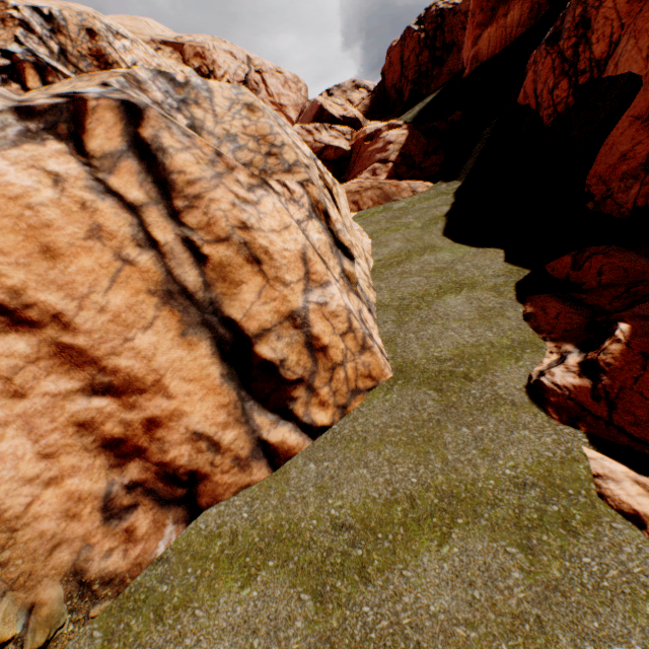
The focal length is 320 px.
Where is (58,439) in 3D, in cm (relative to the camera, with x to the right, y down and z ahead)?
(-394, 170, 480)

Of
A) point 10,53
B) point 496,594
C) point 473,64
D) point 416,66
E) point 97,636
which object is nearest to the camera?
point 496,594

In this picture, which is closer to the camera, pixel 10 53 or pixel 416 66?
pixel 10 53

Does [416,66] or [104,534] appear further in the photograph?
[416,66]

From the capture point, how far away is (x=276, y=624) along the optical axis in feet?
14.7

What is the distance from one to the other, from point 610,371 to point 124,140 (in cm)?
965

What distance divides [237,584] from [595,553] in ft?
16.5

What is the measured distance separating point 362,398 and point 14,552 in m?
6.01

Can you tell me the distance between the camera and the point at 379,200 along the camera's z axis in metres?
18.6

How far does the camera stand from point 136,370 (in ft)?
17.7

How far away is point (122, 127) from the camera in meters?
5.91

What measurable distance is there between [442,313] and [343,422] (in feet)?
14.4

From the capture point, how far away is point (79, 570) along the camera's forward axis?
15.6 ft

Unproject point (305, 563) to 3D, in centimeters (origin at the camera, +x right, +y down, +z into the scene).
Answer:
(-29, 365, 496)

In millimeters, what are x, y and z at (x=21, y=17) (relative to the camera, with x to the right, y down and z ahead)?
(-31337, -31757, 33594)

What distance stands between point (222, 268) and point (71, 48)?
50465 millimetres

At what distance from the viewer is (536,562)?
173 inches

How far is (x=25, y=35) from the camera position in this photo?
33.6 metres

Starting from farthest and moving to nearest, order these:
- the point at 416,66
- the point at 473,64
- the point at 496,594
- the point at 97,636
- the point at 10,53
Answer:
1. the point at 416,66
2. the point at 10,53
3. the point at 473,64
4. the point at 97,636
5. the point at 496,594

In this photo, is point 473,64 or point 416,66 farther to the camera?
point 416,66

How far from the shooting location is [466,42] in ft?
90.9

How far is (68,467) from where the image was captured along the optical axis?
15.8ft

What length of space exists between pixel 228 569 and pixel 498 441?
4989mm
